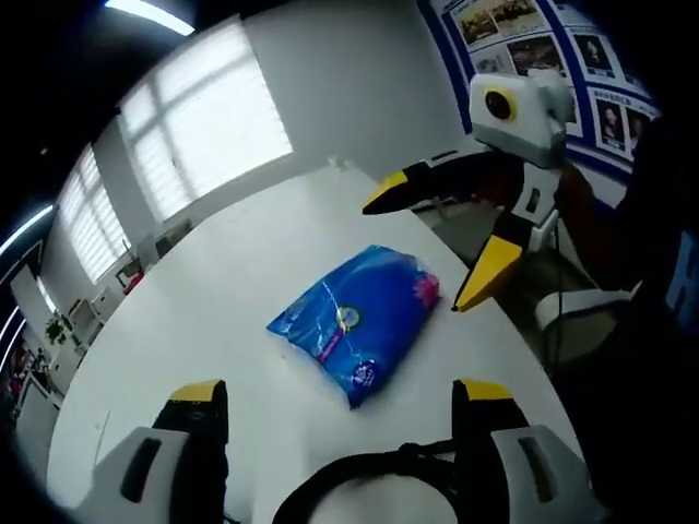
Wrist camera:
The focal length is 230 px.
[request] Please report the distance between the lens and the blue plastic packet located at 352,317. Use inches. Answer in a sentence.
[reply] Measured from the camera, the blue plastic packet located at 352,317 is 6.4 in away.
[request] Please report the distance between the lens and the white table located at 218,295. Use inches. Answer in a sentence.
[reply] Measured from the camera, the white table located at 218,295 is 14.3 in away.
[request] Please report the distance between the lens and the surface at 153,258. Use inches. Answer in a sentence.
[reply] Measured from the camera, the surface at 153,258 is 62.2 in away.
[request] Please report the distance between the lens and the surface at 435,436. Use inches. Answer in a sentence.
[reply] Measured from the camera, the surface at 435,436 is 4.5 in away.
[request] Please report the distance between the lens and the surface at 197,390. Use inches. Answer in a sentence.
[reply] Measured from the camera, the surface at 197,390 is 3.1 in away.
